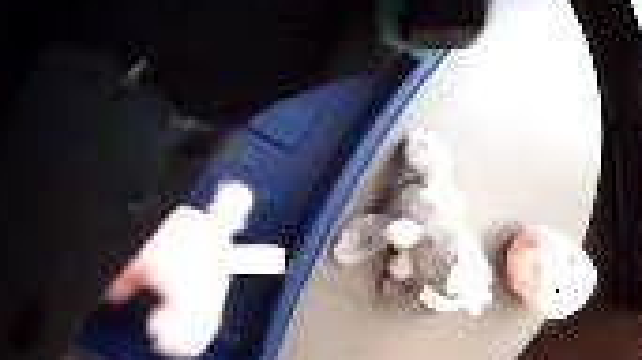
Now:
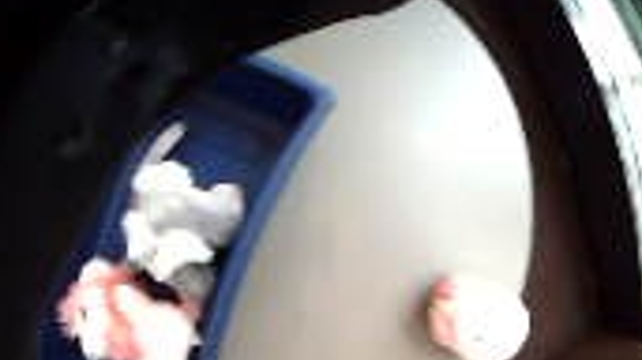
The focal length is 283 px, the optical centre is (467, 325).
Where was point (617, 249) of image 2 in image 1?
[640, 224]
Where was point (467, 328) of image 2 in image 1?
[550, 275]
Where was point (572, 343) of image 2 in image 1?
[584, 310]
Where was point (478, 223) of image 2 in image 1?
[555, 176]
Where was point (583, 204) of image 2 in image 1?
[612, 175]
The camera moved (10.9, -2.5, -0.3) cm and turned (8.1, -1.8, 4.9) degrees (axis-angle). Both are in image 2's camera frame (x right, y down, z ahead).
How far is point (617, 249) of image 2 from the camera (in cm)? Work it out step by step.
Same point in image 1: (640, 224)
Lens distortion: too large to triangulate
Estimated depth ≈ 110.0 cm
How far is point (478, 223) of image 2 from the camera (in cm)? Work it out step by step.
Same point in image 1: (555, 176)
Lens distortion: too large to triangulate
Estimated depth ≈ 40.4 cm
